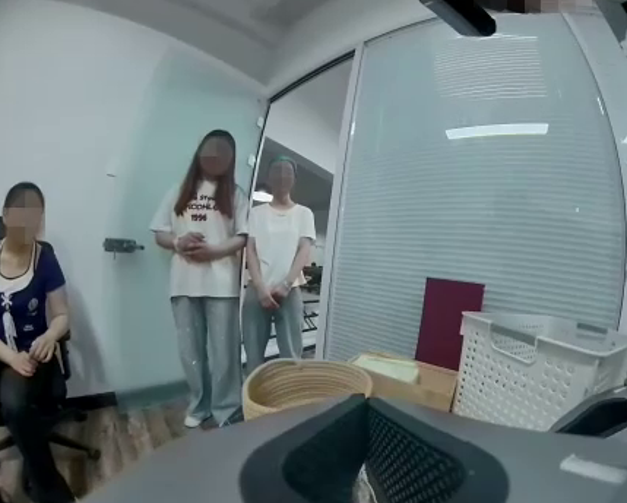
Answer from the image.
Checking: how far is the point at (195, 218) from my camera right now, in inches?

About 45.6 in.

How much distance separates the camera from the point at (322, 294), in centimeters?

About 103.8 cm.

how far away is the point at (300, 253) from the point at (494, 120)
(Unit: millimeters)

About 1111 mm.

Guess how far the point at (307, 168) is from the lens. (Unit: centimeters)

About 266.0 cm.

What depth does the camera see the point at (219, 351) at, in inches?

About 44.6 in.

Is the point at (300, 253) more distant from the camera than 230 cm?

No.

